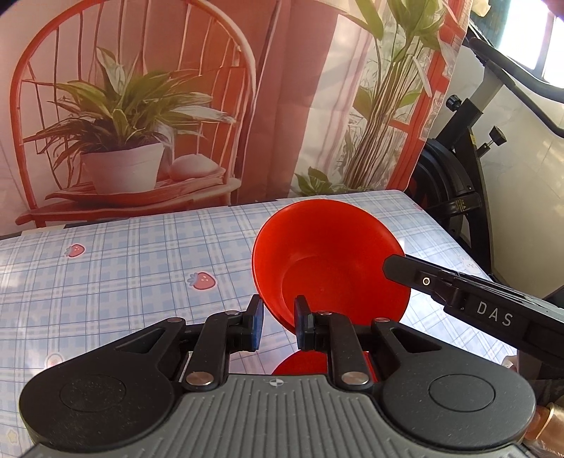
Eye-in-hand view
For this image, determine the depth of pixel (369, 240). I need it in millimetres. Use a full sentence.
Looking through the camera, pixel (369, 240) is about 193mm away.
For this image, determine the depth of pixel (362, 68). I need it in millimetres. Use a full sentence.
Looking through the camera, pixel (362, 68) is about 403mm away.
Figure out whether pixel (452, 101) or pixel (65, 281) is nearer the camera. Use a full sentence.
The nearer to the camera, of pixel (65, 281) and pixel (452, 101), is pixel (65, 281).
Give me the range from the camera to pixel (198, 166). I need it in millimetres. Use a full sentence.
The camera is separated from pixel (198, 166) by 441mm.
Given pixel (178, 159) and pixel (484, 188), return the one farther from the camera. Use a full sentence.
Given pixel (178, 159) and pixel (484, 188), the farther one from the lens is pixel (484, 188).
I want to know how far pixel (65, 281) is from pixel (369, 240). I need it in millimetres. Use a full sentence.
The straight-line distance between pixel (65, 281) and pixel (369, 240) is 329mm.
